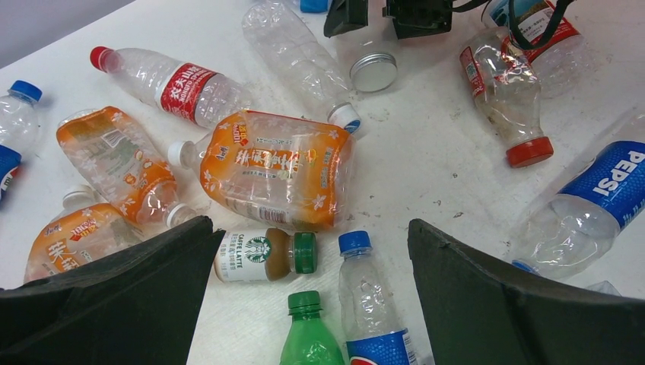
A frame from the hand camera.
Q1. To slide the cap at (532, 151) away from the green bottle at (309, 349), which way should I push it, right or left, from the camera's view?
A1. right

Q2. A speaker who always confuses left and right asks for 'the right one' of the cap at (532, 151) and the green bottle at (309, 349) in this picture. Which do they actually want, the cap at (532, 151) or the green bottle at (309, 349)?
A2. the green bottle

